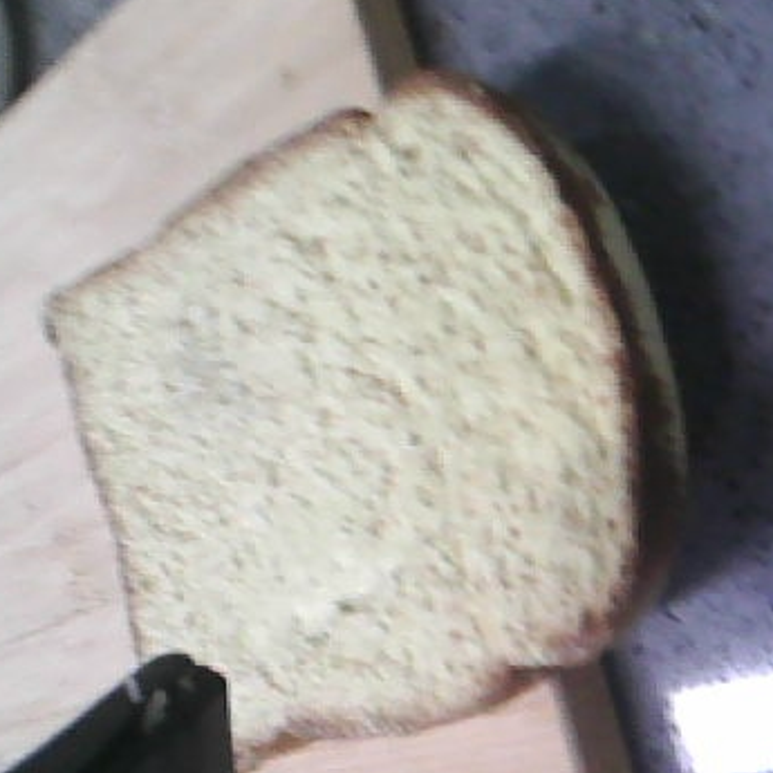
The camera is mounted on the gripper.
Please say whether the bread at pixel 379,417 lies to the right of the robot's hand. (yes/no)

No

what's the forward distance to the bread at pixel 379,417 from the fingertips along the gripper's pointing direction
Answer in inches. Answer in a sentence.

The axial distance from the jaws to the bread at pixel 379,417 is 3.5 inches.

